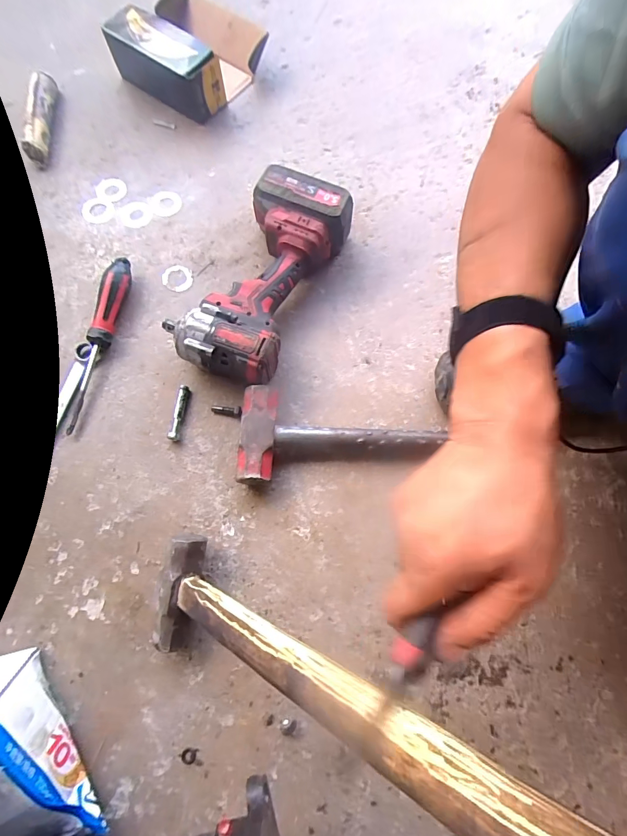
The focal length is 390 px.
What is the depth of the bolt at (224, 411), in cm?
46.8
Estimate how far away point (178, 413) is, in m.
0.460
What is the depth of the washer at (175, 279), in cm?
52.4
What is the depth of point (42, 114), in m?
0.558
